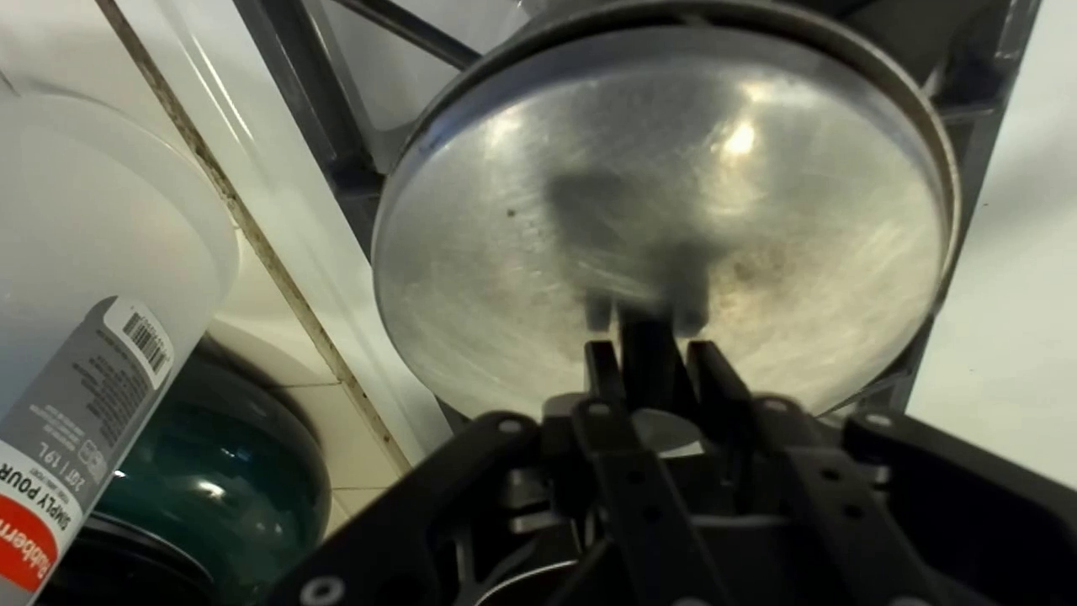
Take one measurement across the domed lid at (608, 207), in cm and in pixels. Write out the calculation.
True size ≈ 13.8 cm
Endpoints: (379, 210), (960, 203)
Size in the image = √((960 - 379)² + (210 - 203)²) = 581 px
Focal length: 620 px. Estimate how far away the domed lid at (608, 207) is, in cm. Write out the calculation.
Depth = focal length × true size / size in the image = 620 × 13.8 / 581 = 14.7 cm
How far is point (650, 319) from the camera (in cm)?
16.3
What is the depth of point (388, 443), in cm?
41.3
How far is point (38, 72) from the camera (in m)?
0.24
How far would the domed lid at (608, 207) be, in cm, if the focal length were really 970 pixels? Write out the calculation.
Depth = focal length × true size / size in the image = 970 × 13.8 / 581 = 23.0 cm
